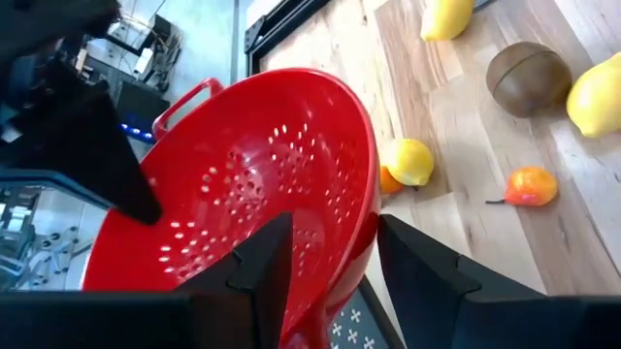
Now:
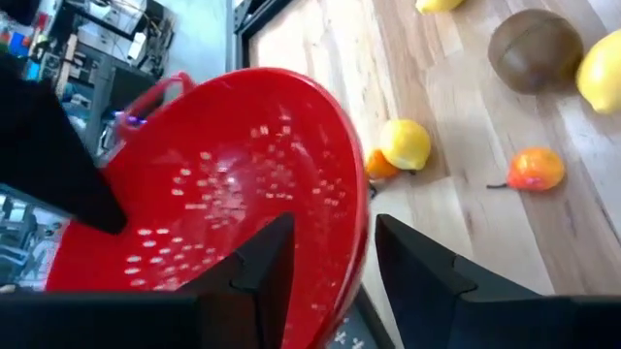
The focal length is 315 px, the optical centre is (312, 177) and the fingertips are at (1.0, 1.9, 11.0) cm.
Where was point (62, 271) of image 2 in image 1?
[101, 259]
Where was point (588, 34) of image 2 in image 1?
[576, 66]
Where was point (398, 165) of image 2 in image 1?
[403, 181]
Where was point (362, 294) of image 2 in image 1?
[371, 293]
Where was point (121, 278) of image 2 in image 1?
[155, 266]
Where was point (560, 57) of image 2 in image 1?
[551, 86]
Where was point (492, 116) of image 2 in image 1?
[490, 138]
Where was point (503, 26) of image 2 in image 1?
[500, 56]
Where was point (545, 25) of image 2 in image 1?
[538, 57]
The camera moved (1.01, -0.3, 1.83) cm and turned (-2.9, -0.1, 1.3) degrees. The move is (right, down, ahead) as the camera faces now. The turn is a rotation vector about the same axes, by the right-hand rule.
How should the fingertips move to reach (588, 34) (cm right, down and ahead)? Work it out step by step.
Same point in image 1: (576, 66)
Lens distortion: small
Corrected for the turn = (576, 66) rotated by (2.9, 0.1, -1.3) degrees = (579, 41)
Parallax in x = 579 - 588 = -9 px, too small to triangulate
Depth ≈ 23.3 cm
Right of the camera ≈ 20.7 cm
Down from the camera ≈ -10.7 cm
From the fingertips = (right, down, depth) - fingertips = (20.7, -10.7, 23.3) - (1.0, 1.9, 11.0) = (19.7, -12.6, 12.3) cm
Would the fingertips close on that exact spot? no
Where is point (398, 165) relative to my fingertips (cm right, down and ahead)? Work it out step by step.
Same point in image 1: (403, 181)
Lens distortion: small
Corrected for the turn = (403, 181) rotated by (2.9, 0.1, -1.3) degrees = (404, 163)
Parallax in x = 404 - 398 = 6 px, too small to triangulate
Depth ≈ 28.9 cm
Right of the camera = (x - centre x) * depth / focal length = (398 - 312) * 28.9 / 315 = 7.9 cm
Down from the camera = (y - centre y) * depth / focal length = (165 - 177) * 28.9 / 315 = -1.1 cm
From the fingertips = (right, down, depth) - fingertips = (7.9, -1.1, 28.9) - (1.0, 1.9, 11.0) = (6.9, -3.0, 17.9) cm
Would the fingertips close on that exact spot? no
